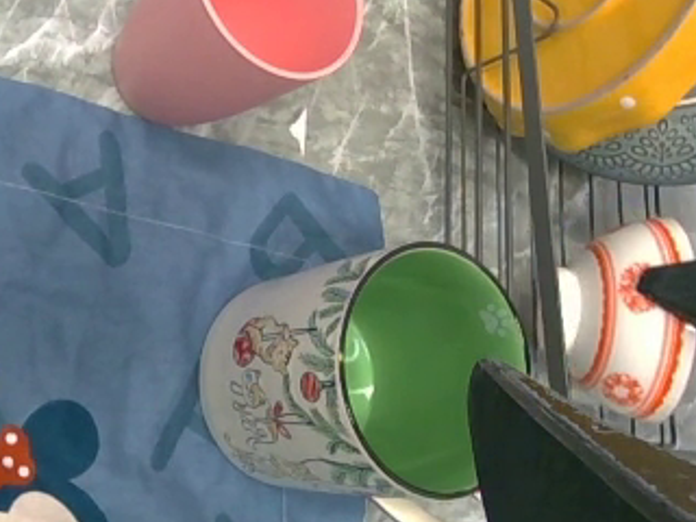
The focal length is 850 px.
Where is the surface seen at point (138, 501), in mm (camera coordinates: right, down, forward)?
(-91, 104, 358)

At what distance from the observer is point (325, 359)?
1.032 feet

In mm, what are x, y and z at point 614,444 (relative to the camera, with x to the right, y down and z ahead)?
(31, 22, 105)

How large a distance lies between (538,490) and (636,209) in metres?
0.56

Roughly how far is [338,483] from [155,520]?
0.08 metres

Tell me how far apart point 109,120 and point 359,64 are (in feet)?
0.55

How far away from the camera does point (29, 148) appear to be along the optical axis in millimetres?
355

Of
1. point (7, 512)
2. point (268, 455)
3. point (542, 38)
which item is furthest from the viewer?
point (542, 38)

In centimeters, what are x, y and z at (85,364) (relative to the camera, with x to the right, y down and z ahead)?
(-11.2, 4.4, 35.5)

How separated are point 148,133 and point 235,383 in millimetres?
126

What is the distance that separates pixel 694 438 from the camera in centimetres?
64.1

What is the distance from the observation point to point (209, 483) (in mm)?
382

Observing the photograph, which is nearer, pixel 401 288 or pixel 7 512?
pixel 7 512

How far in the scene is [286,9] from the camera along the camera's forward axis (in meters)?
0.37

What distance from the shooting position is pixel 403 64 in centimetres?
51.5

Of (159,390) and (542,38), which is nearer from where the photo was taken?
(159,390)

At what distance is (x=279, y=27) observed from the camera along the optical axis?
0.38m

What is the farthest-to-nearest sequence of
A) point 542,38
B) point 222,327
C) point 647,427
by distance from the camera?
point 647,427, point 542,38, point 222,327

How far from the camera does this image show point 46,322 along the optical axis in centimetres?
34.6

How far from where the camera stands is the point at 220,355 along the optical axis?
14.88 inches

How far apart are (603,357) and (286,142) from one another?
202 millimetres

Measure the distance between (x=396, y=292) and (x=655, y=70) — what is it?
0.527 feet

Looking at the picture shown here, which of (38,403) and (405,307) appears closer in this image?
(38,403)
